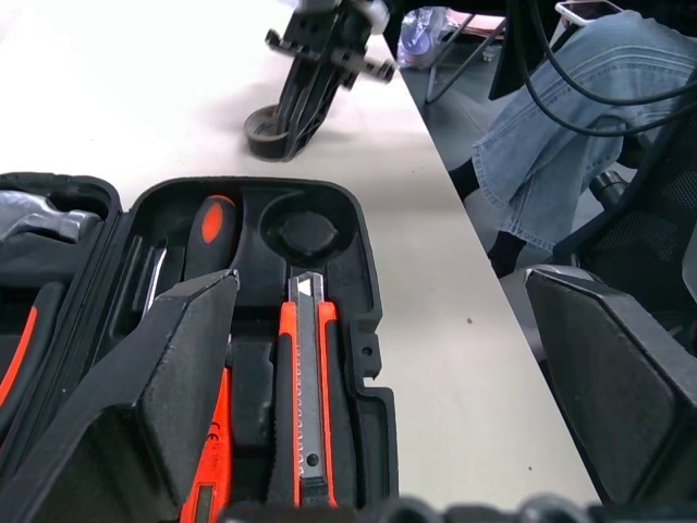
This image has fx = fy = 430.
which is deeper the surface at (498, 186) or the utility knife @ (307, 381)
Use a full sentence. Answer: Between the surface at (498, 186) and the utility knife @ (307, 381), the more distant from the lens is the surface at (498, 186).
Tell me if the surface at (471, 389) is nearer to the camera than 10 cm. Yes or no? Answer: No.
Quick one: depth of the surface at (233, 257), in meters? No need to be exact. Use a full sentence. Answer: The z-distance from the camera to the surface at (233, 257) is 0.24 m.
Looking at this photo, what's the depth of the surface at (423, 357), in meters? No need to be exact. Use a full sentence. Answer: The surface at (423, 357) lies at roughly 0.23 m from the camera.
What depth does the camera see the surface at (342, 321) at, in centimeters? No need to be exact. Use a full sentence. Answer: The estimated depth of the surface at (342, 321) from the camera is 22 cm.
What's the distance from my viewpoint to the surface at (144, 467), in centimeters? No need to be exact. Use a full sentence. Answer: In camera coordinates, the surface at (144, 467) has a depth of 6 cm.
